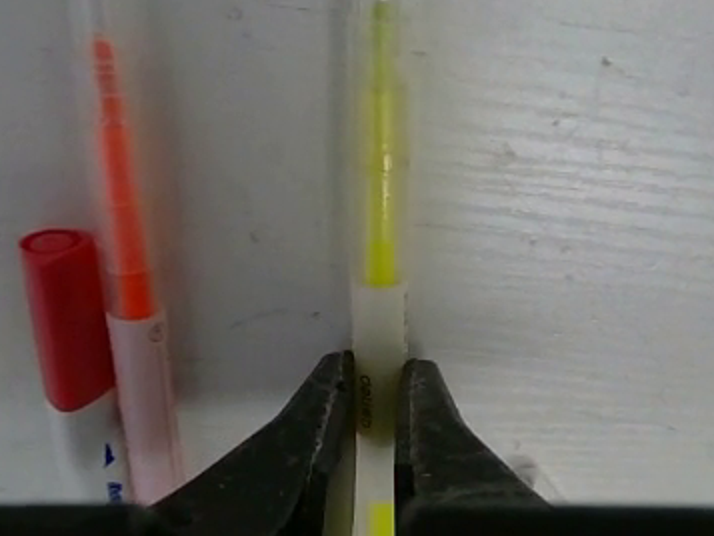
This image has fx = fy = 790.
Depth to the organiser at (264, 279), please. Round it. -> Not in view
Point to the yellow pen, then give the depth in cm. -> (379, 141), 13 centimetres
